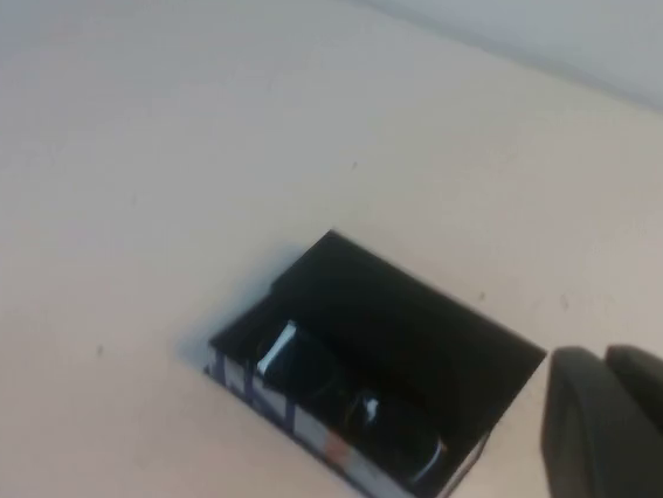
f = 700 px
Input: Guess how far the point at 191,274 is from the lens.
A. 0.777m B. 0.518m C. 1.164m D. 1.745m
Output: B. 0.518m
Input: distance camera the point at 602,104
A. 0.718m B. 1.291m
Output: A. 0.718m
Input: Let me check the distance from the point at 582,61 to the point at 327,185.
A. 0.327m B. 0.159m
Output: A. 0.327m
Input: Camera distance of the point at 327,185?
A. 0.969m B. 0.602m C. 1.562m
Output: B. 0.602m
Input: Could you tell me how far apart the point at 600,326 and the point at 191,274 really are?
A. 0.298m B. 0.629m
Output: A. 0.298m
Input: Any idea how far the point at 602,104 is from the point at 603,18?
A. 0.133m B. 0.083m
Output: B. 0.083m
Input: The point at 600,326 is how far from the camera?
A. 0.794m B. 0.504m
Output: B. 0.504m
